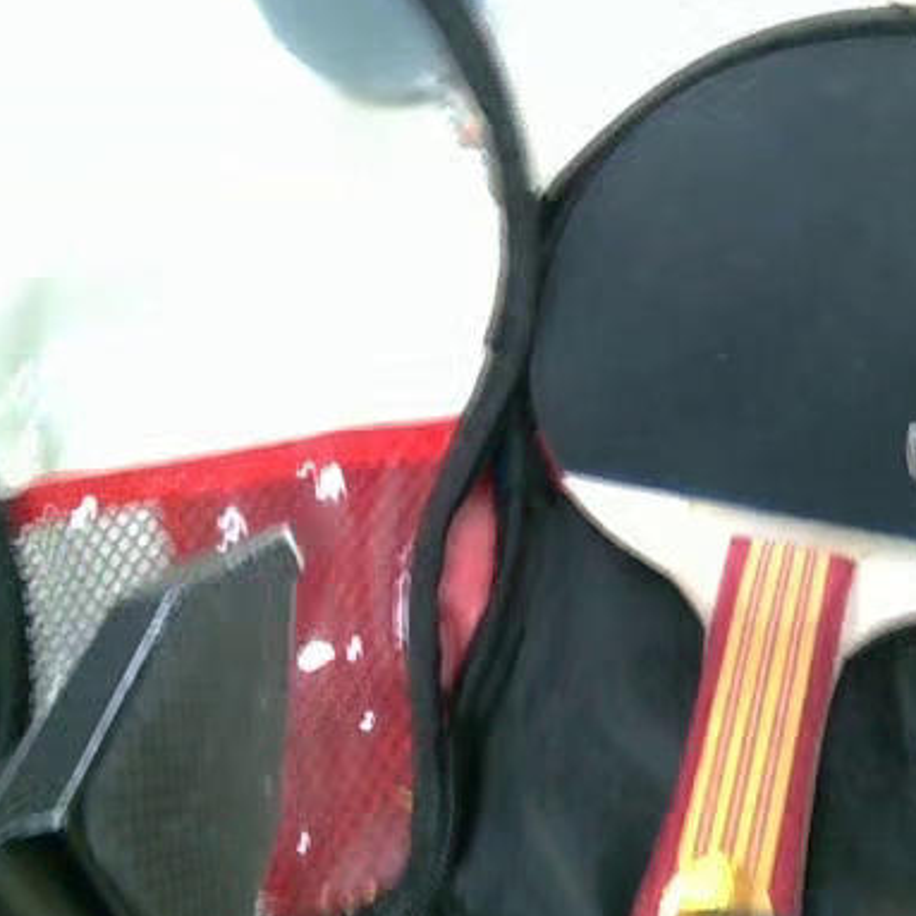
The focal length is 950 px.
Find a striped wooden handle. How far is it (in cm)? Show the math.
Pixel: (754, 687)
Endpoints: (690, 739), (815, 772)
Size in the image = sqrt((815 - 690)^2 + (772 - 739)^2) = 129 px
Real size ≈ 2.5 cm
Distance from the camera = focal length * real size / size in the image = 950 * 2.5 / 129 = 18.4 cm
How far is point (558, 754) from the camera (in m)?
0.199
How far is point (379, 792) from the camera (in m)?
0.204
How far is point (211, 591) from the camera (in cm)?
8.4
